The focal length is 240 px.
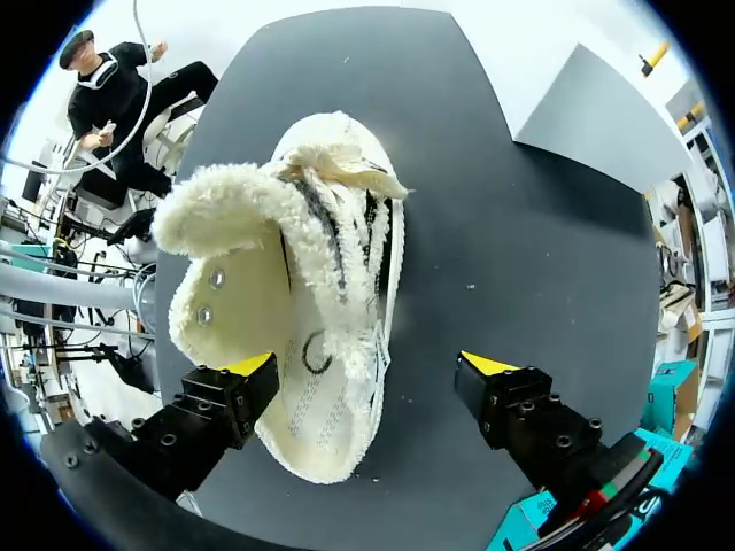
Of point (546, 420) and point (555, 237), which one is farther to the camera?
point (555, 237)

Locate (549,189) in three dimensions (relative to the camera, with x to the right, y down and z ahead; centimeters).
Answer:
(17.9, -8.2, 18.1)

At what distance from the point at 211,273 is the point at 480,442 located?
230mm

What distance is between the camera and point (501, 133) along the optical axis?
0.628ft

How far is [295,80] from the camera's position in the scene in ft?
0.71

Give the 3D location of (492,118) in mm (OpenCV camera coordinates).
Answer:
(131, -163, 195)

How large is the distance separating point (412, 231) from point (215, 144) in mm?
242

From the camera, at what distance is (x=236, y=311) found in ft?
0.37

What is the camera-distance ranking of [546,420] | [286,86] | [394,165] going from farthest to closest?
[286,86], [394,165], [546,420]

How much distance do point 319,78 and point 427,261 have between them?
0.24 meters

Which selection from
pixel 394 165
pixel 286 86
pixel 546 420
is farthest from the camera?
pixel 286 86

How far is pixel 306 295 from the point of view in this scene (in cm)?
16.8

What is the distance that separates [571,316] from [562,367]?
49mm

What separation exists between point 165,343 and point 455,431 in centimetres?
29.0

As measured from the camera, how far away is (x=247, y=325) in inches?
4.80

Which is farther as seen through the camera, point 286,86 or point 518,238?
point 286,86

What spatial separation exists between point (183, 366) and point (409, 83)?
1.255 ft

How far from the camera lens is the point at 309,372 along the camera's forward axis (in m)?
0.16

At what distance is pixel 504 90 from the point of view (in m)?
0.18

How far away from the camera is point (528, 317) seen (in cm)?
16.7

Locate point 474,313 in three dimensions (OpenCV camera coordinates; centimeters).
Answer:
(8.1, 3.1, 17.1)

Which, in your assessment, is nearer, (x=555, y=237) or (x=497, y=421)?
(x=497, y=421)

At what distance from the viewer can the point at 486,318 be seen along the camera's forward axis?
170 millimetres
